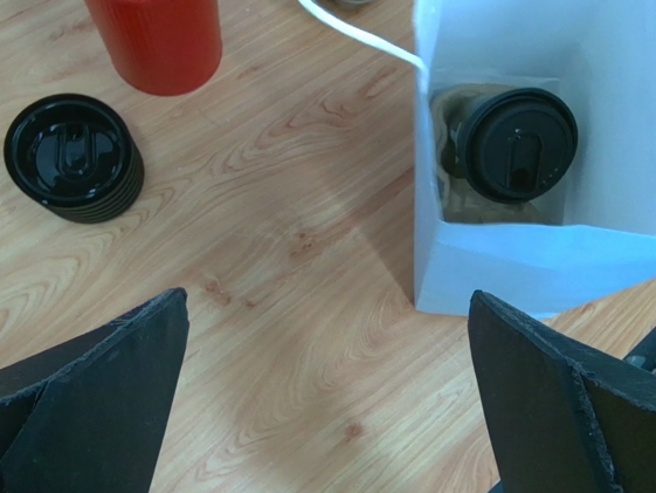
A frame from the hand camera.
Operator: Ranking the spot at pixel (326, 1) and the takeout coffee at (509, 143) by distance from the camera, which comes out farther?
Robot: the spot at pixel (326, 1)
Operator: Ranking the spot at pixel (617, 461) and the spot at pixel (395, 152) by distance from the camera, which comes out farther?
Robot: the spot at pixel (395, 152)
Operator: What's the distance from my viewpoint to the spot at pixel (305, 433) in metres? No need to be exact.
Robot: 0.43 m
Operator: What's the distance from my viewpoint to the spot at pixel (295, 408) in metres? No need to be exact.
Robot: 0.43 m
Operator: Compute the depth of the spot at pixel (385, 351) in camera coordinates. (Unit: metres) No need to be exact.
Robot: 0.45 m
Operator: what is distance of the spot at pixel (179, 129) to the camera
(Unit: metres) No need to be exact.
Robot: 0.47 m
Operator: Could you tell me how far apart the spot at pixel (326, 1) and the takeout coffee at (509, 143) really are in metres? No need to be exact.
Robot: 0.27 m
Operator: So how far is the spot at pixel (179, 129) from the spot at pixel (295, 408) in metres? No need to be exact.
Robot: 0.27 m
